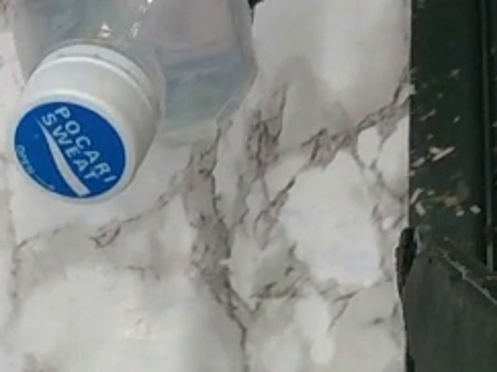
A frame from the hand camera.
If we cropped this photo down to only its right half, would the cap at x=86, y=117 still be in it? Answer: no
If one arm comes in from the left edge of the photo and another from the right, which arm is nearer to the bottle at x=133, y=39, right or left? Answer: left
